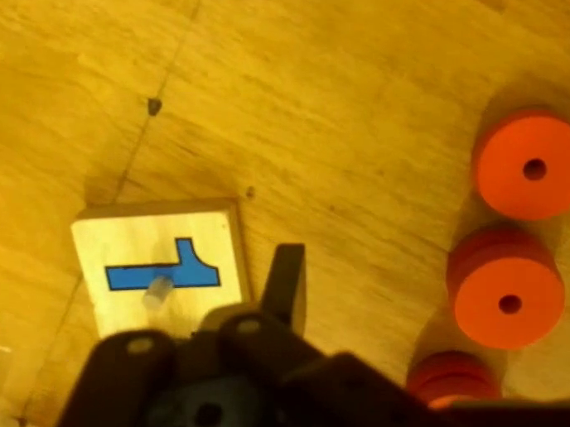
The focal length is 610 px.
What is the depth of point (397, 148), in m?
0.200
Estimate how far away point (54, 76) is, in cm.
19.5
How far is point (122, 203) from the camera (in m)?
0.211
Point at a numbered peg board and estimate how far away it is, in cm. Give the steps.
Location: (149, 242)
Opposite edges: (84, 274), (243, 265)
Apparent span = √((243 - 84)² + (274 - 265)²) = 159 px
Actual span ≈ 5.5 cm
Distance from the camera = focal length · actual span / apparent span = 610 · 5.5 / 159 = 21.1 cm
